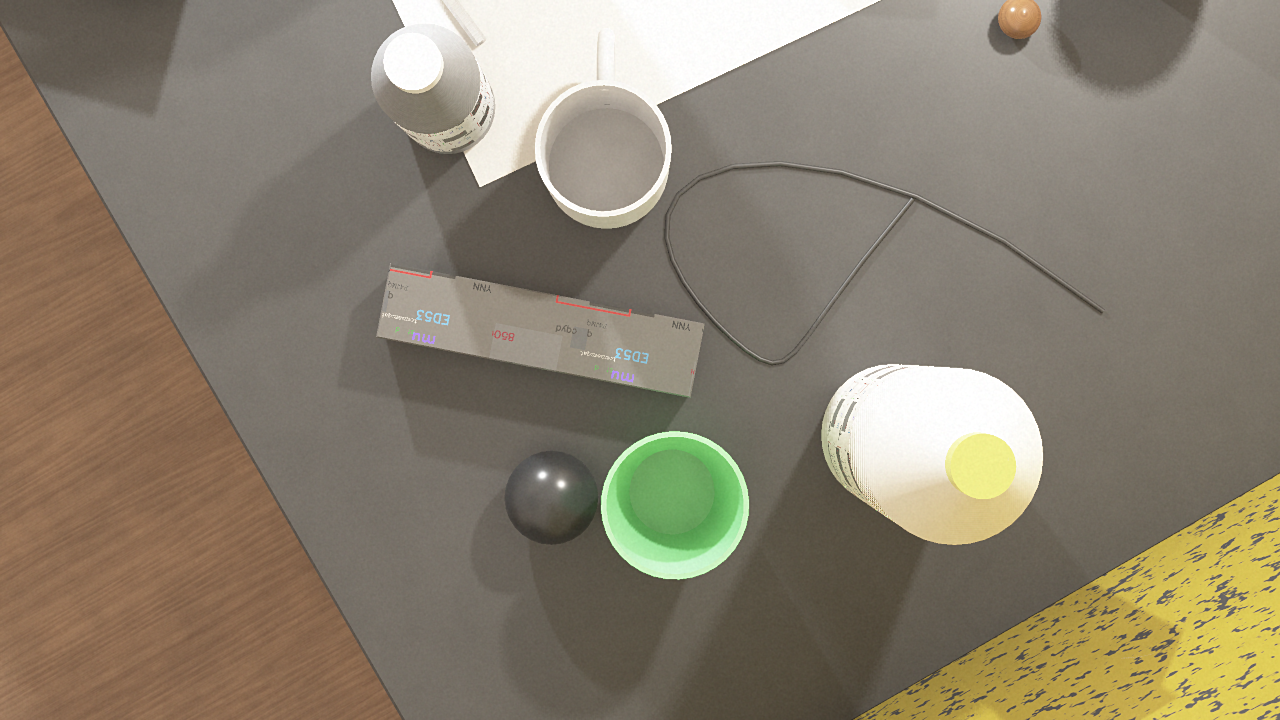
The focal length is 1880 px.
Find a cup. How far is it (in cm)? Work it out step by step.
Position in the image: (675, 505)
Endpoints: (601, 505), (748, 505)
Size in the image = 748 − 601 = 147 px
Physical size ≈ 8.4 cm
Distance = focal length × physical size ÷ size in the image = 1880 × 8.4 ÷ 147 = 107.4 cm
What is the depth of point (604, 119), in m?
1.164
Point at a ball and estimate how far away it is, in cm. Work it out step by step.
Position in the image: (551, 497)
Endpoints: (518, 530), (584, 464)
Size in the image = √((584 − 518)² + (530 − 464)²) = 93 px
Physical size ≈ 5.5 cm
Distance = focal length × physical size ÷ size in the image = 1880 × 5.5 ÷ 93 = 111.2 cm
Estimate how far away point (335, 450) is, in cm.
117.0
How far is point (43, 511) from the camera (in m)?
1.820
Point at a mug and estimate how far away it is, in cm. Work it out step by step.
Position in the image: (604, 148)
Endpoints: (568, 90), (643, 215)
Size in the image = √((643 − 568)² + (215 − 90)²) = 146 px
Physical size ≈ 8.3 cm
Distance = focal length × physical size ÷ size in the image = 1880 × 8.3 ÷ 146 = 106.9 cm
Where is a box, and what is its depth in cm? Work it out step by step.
Position in the image: (540, 330)
Endpoints: (383, 300), (697, 360)
Size in the image = √((697 − 383)² + (360 − 300)²) = 320 px
Physical size ≈ 19.1 cm
Distance = focal length × physical size ÷ size in the image = 1880 × 19.1 ÷ 320 = 112.2 cm
